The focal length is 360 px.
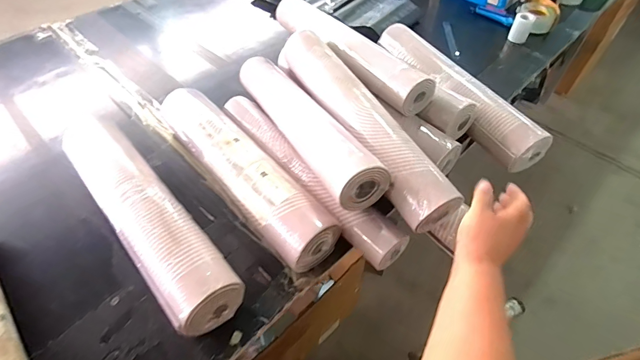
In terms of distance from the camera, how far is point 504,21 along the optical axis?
45.12 inches

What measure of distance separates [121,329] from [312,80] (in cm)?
57.0

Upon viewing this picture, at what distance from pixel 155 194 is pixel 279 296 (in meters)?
0.273

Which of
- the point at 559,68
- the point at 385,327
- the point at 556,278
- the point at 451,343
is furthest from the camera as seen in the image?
the point at 559,68

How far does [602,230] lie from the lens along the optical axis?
1.736 metres

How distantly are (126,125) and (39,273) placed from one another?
389mm

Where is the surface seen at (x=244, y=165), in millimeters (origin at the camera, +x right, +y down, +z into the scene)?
(-137, -26, 656)

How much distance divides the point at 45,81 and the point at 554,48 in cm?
149.9

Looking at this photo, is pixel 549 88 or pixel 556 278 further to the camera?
pixel 549 88

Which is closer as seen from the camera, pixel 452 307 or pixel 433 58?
pixel 452 307

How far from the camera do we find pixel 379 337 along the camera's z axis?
133.6 cm

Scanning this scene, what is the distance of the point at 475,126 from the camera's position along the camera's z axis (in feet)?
2.558

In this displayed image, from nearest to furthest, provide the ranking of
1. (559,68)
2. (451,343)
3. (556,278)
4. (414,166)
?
1. (451,343)
2. (414,166)
3. (556,278)
4. (559,68)

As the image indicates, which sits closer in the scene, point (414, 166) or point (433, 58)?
point (414, 166)

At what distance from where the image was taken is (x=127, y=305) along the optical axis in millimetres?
590

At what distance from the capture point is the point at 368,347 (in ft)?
4.356

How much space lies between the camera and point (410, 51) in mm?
926

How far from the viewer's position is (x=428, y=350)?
411mm

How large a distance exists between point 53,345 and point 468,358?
59.9cm

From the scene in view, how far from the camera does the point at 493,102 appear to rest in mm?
774

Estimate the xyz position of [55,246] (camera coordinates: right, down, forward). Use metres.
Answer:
(-0.493, 0.125, 0.668)

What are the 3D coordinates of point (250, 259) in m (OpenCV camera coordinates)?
(-0.124, 0.141, 0.639)

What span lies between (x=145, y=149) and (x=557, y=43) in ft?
3.941
